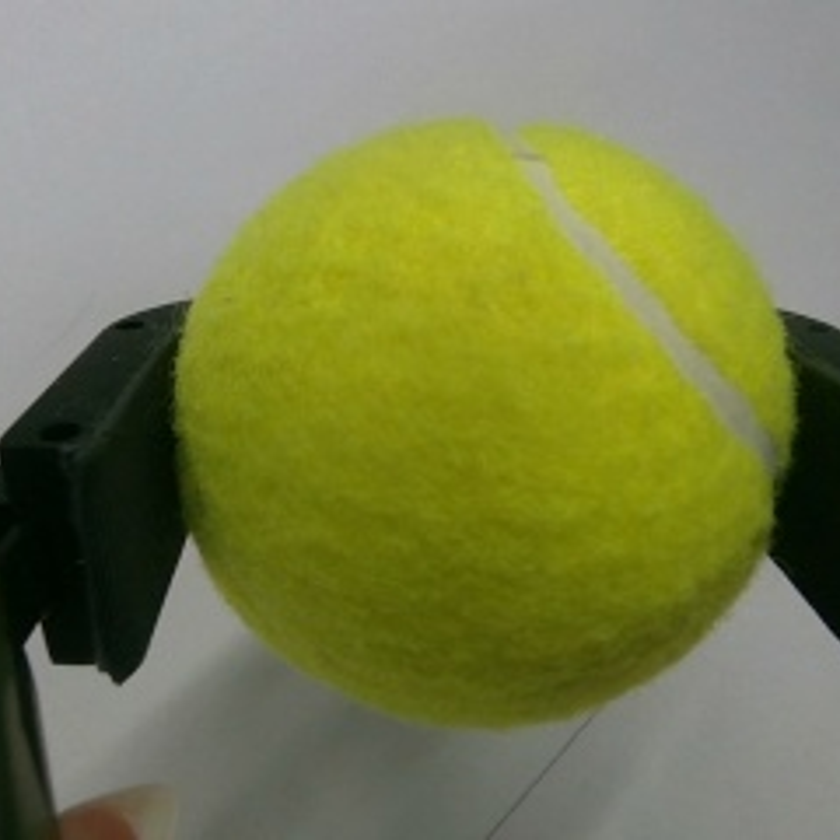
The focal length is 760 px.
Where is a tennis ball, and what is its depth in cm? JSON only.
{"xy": [488, 393], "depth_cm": 5.1}
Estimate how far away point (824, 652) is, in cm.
15.8
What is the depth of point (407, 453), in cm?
5.4
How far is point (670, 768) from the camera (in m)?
0.142
